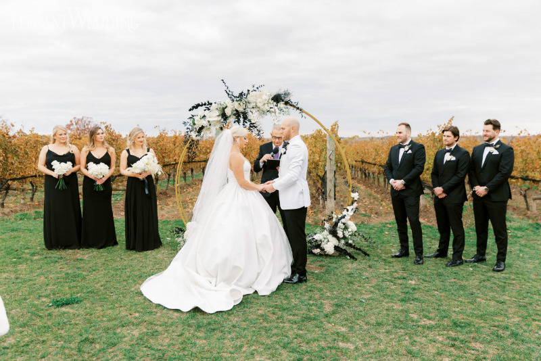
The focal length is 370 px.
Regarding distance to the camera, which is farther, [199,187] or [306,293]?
[199,187]

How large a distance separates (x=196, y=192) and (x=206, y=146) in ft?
11.7

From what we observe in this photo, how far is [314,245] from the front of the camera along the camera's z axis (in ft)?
22.2

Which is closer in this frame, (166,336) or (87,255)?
(166,336)

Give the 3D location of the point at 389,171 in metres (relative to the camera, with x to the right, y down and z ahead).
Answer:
(2.11, -0.16, 6.51)

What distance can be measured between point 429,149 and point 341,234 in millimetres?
6856

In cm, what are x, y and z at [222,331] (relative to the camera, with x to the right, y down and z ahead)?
(-48, 153, 370)

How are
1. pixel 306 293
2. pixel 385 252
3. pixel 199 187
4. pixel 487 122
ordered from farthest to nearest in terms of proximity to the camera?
1. pixel 199 187
2. pixel 385 252
3. pixel 487 122
4. pixel 306 293

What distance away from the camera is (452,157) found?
19.3 feet

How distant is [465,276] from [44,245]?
7.48 m

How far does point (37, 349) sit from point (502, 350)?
4274mm

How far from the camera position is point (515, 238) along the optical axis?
802cm

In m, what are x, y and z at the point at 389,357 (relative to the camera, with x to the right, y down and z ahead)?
(1.07, 1.58, 3.27)

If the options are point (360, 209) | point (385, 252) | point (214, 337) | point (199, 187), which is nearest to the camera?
point (214, 337)

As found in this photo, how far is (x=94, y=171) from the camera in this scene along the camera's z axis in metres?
6.61

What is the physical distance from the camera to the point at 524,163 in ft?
38.7

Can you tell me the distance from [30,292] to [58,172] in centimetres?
254

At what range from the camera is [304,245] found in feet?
17.0

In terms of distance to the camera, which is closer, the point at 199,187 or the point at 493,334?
the point at 493,334

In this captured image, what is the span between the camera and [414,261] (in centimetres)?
625

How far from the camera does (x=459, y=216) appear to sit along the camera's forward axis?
19.8 ft

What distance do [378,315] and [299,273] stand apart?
4.39 ft

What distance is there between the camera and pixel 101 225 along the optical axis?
7039 millimetres
